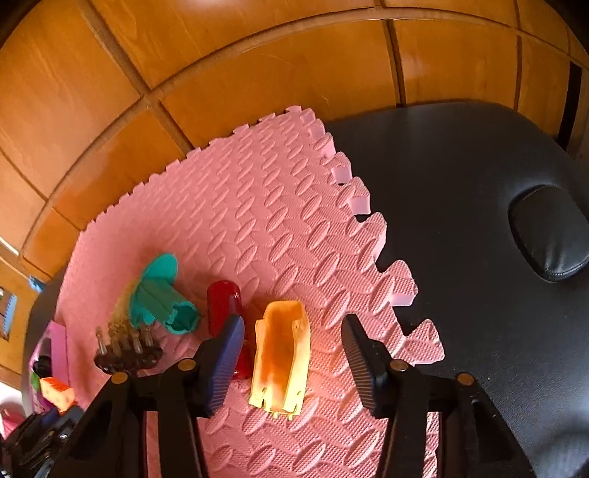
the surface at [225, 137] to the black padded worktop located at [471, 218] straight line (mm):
373
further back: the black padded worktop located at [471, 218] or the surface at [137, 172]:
surface at [137, 172]
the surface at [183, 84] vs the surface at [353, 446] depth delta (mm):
185
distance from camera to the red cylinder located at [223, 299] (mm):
154
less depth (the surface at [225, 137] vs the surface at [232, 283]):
surface at [232, 283]
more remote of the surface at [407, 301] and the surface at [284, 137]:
surface at [284, 137]
